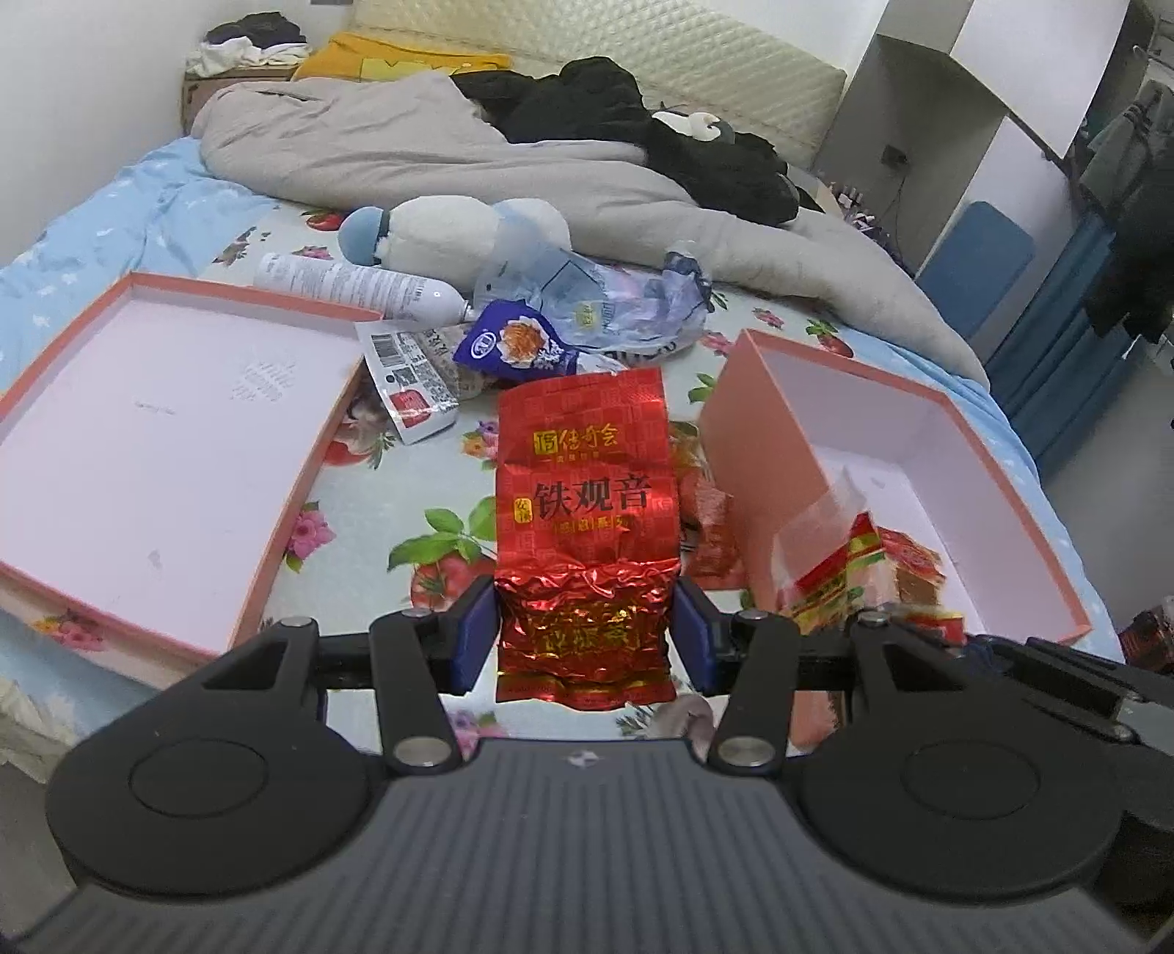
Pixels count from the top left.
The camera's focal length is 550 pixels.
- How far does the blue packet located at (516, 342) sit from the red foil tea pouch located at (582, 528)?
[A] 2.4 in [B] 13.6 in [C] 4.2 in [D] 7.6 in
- B
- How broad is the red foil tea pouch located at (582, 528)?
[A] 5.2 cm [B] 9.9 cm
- A
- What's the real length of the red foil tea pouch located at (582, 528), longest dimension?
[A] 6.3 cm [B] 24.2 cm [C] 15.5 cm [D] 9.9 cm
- D
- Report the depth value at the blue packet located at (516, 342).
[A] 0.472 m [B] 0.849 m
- A
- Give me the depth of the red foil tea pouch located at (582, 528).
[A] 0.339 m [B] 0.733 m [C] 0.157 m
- C
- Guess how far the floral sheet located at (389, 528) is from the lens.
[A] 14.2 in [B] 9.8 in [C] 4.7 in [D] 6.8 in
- A
